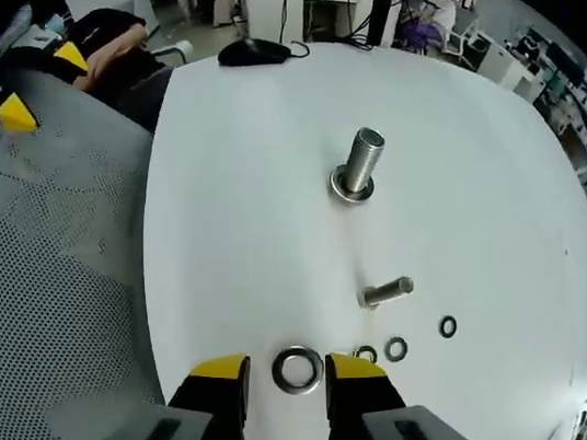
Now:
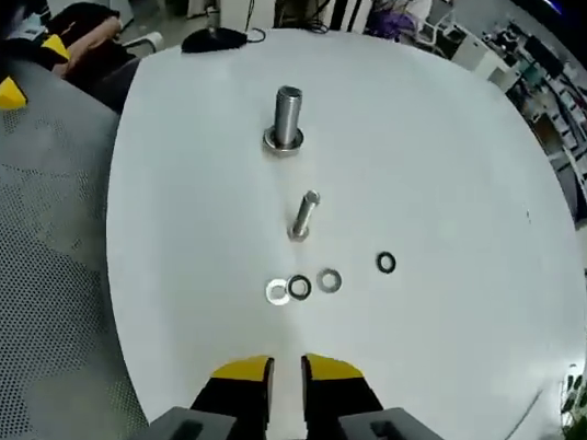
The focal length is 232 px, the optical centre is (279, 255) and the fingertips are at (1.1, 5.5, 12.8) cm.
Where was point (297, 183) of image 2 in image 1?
[366, 239]
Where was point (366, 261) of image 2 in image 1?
[430, 326]
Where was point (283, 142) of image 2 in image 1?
[351, 190]
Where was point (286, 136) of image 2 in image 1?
[357, 183]
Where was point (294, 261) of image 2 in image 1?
[362, 327]
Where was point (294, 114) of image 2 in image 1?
[371, 163]
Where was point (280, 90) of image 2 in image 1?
[360, 134]
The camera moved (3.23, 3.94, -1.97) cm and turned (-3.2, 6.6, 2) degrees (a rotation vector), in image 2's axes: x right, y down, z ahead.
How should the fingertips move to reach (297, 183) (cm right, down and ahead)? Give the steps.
Same point in image 1: (366, 239)
Lens distortion: small
With the camera's turn undone = (366, 239) rotated by (3.2, -6.6, -2) degrees = (336, 224)
Shift in y = 224 - 183 = 41 px
Pixels from centre = 224 - 255 = -31 px
Depth = (focal length * move down - pixels from centre * move ahead) / shift = (232 * 3.94 - (-31) * (-1.97)) / 41 = (914.08 - 61.07) / 41 = 853.01 / 41 = 20.8 cm
Right of the camera ~ 1.7 cm
Down from the camera ~ -6.7 cm
Offset = (right, down, depth) - fingertips = (1.7, -6.7, 20.8) - (1.1, 5.5, 12.8) = (0.6, -12.2, 8.0) cm
If I closed now, would that point be between the fingertips? no
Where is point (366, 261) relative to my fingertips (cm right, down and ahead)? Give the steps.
Same point in image 1: (430, 326)
Lens distortion: too large to triangulate
Estimated depth ~ 19.1 cm
Right of the camera ~ 7.6 cm
Down from the camera ~ 0.5 cm
Offset = (right, down, depth) - fingertips = (7.6, 0.5, 19.1) - (1.1, 5.5, 12.8) = (6.5, -5.0, 6.3) cm
If I closed now, would that point be between the fingertips? no
